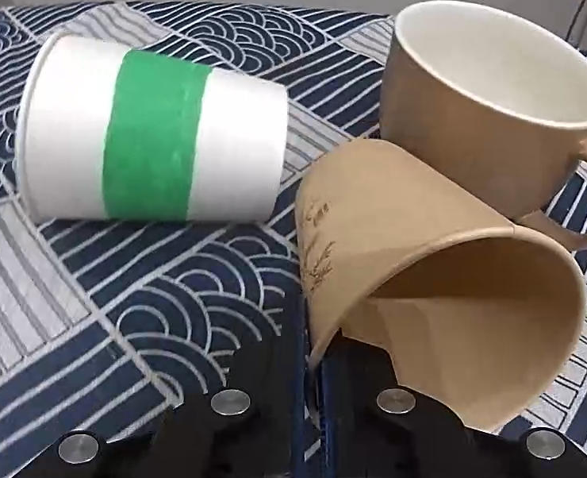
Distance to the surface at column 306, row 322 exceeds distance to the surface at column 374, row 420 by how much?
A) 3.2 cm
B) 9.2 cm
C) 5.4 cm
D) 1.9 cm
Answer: A
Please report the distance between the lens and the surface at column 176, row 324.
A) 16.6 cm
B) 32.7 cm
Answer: A
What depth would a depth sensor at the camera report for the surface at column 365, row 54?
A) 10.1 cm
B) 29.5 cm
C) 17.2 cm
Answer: B
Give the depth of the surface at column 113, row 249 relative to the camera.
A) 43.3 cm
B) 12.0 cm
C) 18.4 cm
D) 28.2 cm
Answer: C
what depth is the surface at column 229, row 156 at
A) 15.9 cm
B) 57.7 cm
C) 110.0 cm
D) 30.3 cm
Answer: A
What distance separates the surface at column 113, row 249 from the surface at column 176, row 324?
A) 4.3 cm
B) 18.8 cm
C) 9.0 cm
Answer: A
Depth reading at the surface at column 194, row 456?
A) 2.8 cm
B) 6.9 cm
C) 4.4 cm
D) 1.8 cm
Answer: B
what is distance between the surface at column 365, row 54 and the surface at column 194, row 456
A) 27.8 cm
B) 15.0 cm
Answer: A
